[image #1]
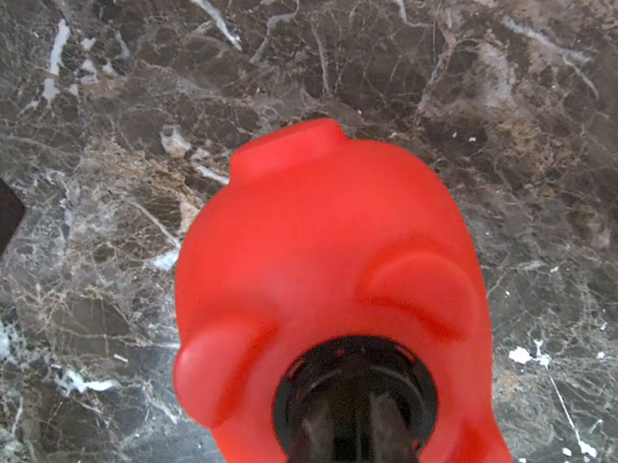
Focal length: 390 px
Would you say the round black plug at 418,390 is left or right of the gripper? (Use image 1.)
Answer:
Right.
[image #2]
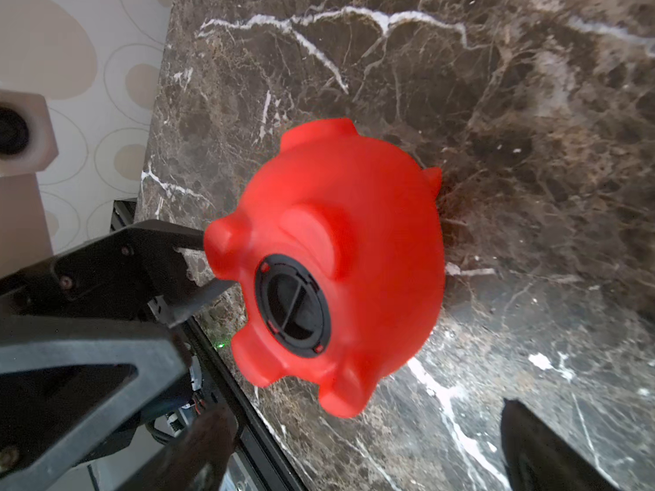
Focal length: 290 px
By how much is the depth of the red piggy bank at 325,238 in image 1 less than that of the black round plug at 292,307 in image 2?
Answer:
2.3 centimetres.
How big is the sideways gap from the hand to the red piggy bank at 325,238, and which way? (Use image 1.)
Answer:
Left: 0.7 centimetres.
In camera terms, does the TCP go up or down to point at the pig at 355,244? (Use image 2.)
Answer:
Up.
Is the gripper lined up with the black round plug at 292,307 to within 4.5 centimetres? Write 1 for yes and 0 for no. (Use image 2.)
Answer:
1
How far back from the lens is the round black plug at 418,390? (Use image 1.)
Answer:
10.0 centimetres.
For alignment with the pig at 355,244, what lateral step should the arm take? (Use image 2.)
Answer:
Left: 0.4 centimetres.
